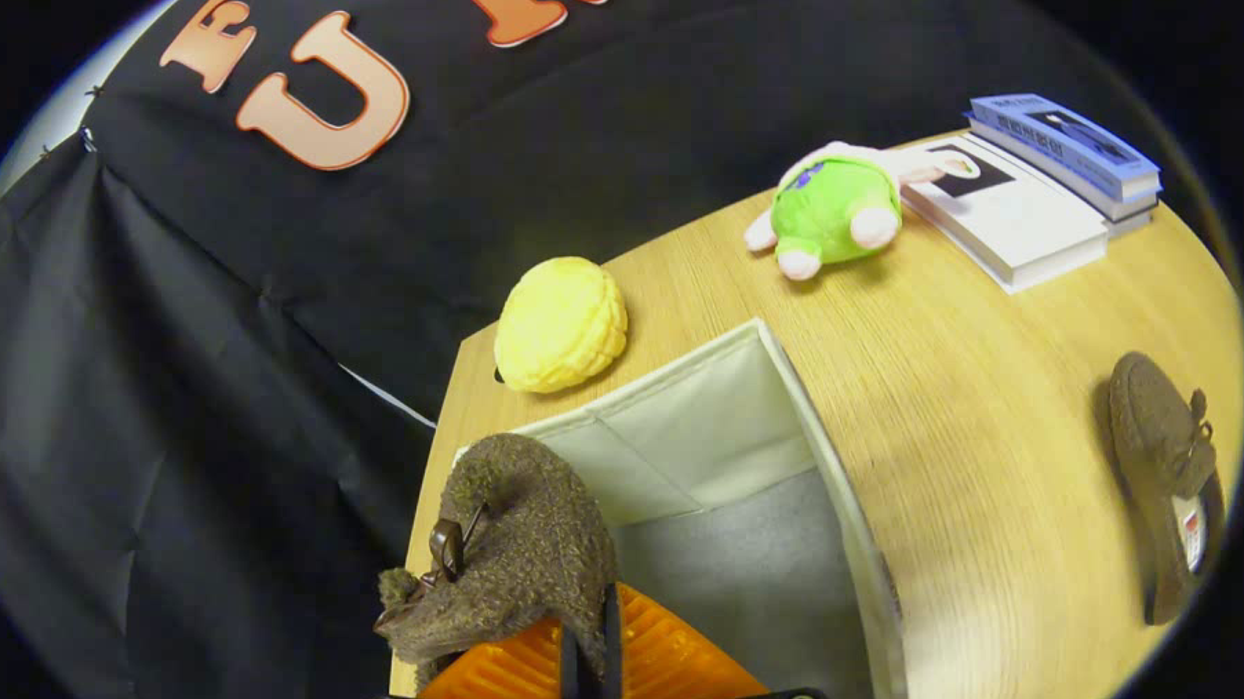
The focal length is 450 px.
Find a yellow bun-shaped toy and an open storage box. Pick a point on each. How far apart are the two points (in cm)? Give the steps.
Yellow bun-shaped toy: at (560, 323), depth ≈ 43.8 cm
Open storage box: at (788, 495), depth ≈ 28.9 cm
Offset in the image plane ≈ 23.5 cm
Depth offset = 43.8 − 28.9 = 14.9 cm
Straight-line distance = √(offset in the image plane² + depth offset²) = √(23.5² + 14.9²) = 27.8 cm
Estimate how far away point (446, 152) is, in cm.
55.0
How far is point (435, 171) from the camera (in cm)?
57.7
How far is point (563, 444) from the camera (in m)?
0.246
